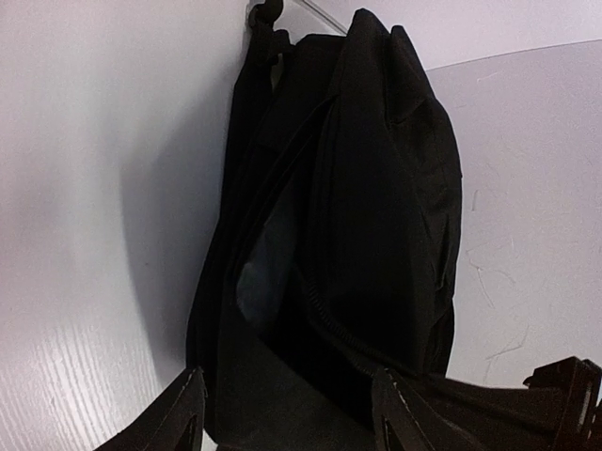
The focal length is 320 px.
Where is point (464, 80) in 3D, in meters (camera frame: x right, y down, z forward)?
(0.381, -0.310, 0.598)

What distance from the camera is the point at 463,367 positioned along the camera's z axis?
1.968ft

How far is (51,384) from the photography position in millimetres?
127

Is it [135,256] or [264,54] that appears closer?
[135,256]

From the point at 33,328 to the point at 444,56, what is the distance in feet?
2.546

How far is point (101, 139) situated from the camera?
0.167m

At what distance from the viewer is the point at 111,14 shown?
166 mm

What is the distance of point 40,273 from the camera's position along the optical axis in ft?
0.439

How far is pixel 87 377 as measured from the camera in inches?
5.72

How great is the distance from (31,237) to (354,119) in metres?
0.196

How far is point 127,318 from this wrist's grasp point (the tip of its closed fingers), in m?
0.129

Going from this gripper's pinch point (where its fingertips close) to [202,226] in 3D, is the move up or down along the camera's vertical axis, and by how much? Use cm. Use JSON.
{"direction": "up", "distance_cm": 4.7}

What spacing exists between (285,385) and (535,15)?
666 millimetres

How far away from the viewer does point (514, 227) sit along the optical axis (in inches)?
21.32

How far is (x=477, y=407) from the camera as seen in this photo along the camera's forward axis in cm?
11.5

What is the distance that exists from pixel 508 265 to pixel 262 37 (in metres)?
0.607

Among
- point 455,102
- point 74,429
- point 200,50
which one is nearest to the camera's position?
point 74,429

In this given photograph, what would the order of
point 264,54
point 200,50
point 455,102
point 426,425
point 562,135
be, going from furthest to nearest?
point 455,102, point 562,135, point 264,54, point 200,50, point 426,425

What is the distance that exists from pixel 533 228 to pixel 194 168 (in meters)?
0.627

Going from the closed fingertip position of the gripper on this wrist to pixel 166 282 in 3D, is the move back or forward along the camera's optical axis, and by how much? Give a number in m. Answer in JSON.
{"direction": "forward", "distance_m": 0.104}

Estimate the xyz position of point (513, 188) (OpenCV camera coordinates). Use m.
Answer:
(0.446, -0.063, 0.543)

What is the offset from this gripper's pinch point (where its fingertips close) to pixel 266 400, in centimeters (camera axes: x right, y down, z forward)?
(-1.3, 3.7, 4.6)

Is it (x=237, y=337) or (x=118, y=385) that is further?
(x=118, y=385)

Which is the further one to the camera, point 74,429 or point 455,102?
point 455,102

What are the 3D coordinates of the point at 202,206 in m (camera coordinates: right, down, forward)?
(-0.065, -0.010, 0.225)

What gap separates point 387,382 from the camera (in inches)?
3.29

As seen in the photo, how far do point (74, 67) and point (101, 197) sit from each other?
3.35 inches
